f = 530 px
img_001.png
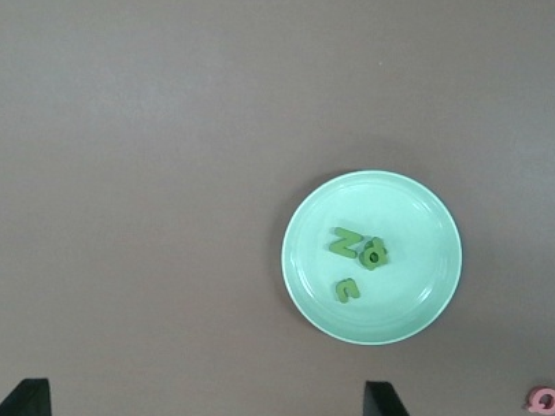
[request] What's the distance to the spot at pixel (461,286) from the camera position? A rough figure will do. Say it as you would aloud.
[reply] Sixty-three centimetres.
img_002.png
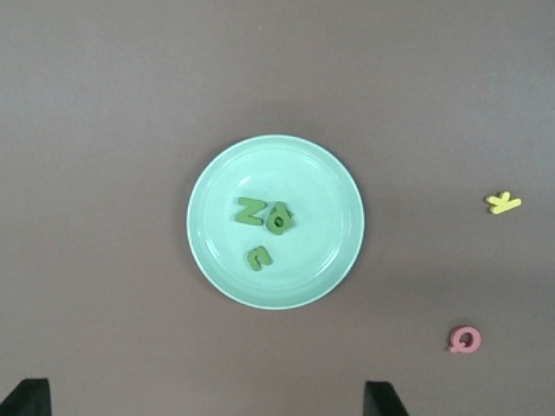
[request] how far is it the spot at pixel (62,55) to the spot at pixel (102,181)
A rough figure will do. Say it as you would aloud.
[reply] Fifteen centimetres.
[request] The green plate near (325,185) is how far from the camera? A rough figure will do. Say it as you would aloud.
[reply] Sixty-two centimetres.
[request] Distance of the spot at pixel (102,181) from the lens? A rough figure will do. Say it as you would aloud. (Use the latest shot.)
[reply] Sixty-one centimetres.
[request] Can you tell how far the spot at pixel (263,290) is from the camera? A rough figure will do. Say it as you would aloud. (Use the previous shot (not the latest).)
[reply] Sixty-four centimetres.
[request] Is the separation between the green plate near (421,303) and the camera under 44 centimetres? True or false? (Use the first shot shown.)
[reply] False.
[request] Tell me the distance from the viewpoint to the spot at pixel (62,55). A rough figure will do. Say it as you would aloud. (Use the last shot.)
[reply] Fifty-nine centimetres.
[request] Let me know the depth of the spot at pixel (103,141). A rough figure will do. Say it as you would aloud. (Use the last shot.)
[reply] Sixty-one centimetres.
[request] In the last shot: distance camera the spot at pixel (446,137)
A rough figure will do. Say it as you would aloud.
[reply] Sixty-two centimetres.
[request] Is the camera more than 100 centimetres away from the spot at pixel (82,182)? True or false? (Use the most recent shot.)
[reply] False.
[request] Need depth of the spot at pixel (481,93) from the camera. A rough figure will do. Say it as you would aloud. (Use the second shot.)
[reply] Sixty-two centimetres.
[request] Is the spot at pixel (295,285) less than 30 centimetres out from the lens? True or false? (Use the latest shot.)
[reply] False.
